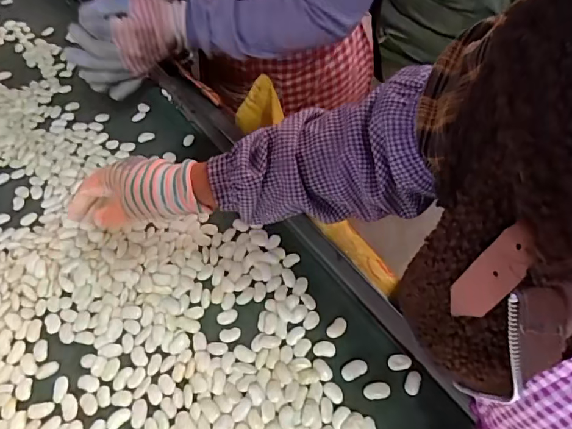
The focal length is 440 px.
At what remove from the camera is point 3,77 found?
0.738 m

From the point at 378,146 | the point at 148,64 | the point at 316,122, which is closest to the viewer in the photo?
the point at 378,146

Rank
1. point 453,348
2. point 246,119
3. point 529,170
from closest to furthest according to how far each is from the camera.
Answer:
point 529,170
point 453,348
point 246,119

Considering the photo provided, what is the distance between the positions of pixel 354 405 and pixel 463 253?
236 millimetres

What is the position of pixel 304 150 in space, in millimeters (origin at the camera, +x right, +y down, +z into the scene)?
(17, -60, 409)

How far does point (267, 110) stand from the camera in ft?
2.062

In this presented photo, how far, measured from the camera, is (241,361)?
1.430ft

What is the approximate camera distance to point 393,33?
188.3 centimetres

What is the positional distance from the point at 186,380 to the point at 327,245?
19.8 cm

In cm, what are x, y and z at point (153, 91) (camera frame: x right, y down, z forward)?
(-20.5, -19.1, 68.1)

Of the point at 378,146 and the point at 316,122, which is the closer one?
the point at 378,146

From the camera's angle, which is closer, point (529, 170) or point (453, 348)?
point (529, 170)

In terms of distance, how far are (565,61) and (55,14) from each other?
931mm

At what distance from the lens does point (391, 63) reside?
6.794ft

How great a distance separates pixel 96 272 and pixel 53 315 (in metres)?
0.062

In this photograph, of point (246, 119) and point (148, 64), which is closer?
point (148, 64)

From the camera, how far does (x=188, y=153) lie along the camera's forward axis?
23.99 inches

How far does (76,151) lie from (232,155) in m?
0.315

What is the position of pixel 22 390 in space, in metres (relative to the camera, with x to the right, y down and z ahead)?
(-0.261, 0.174, 0.434)

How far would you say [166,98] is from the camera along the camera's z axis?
675mm

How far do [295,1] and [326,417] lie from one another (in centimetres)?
45.5

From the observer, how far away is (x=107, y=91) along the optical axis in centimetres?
57.8

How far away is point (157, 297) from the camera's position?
18.73 inches
